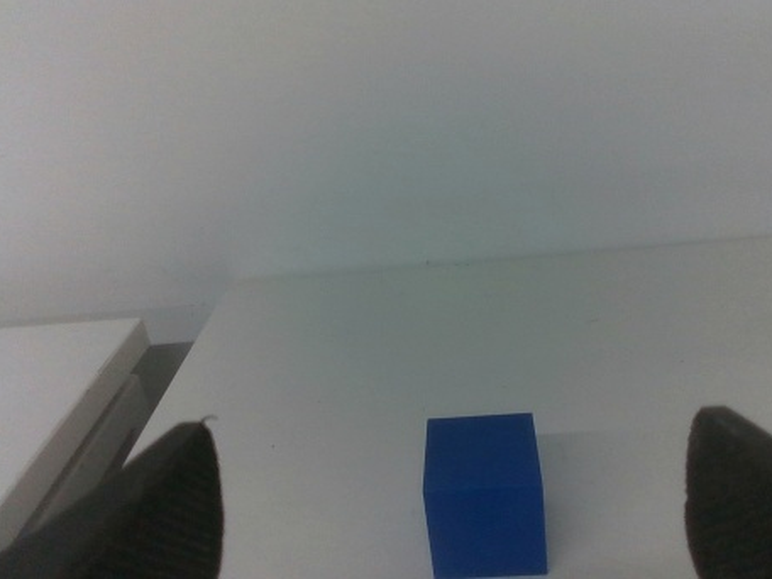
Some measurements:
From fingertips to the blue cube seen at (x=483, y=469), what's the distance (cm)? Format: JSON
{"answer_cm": 20.4}
